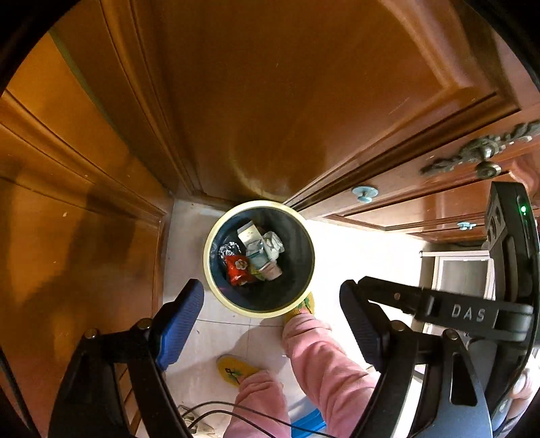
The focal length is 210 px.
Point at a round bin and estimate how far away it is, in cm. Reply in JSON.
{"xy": [216, 289], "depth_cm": 37.5}
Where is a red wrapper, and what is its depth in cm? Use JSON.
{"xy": [238, 269], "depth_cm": 54.5}
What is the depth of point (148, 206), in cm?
35.8
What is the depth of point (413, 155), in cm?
15.5
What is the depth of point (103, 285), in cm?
19.7
